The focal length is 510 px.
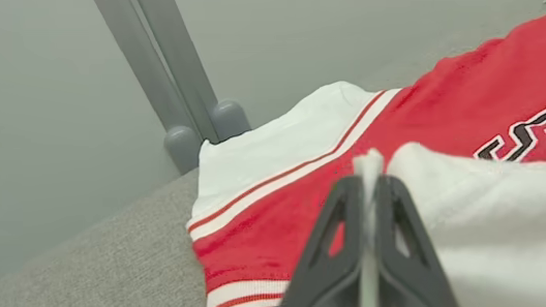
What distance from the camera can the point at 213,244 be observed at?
26.4 centimetres

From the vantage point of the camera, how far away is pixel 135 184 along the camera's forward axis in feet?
2.19

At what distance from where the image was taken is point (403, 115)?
303 millimetres

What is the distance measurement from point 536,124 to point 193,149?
1.543ft

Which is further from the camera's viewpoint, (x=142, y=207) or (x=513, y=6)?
(x=513, y=6)

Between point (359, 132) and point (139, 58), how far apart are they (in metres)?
0.37

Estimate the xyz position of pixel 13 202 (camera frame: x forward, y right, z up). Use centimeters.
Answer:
(60.8, -28.5, -5.5)

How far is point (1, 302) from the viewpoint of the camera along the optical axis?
30.5 cm

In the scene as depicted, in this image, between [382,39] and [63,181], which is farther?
[382,39]

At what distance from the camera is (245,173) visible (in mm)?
320

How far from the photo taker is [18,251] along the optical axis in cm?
63.3

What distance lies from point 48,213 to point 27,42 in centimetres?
20.1

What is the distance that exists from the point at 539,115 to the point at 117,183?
1.694 ft

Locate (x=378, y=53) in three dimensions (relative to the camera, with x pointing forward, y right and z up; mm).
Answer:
(758, 161, 153)

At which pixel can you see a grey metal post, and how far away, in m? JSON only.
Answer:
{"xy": [119, 1], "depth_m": 0.570}

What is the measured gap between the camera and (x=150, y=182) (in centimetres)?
67.5

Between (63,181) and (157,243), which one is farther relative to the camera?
(63,181)

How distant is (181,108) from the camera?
2.145ft
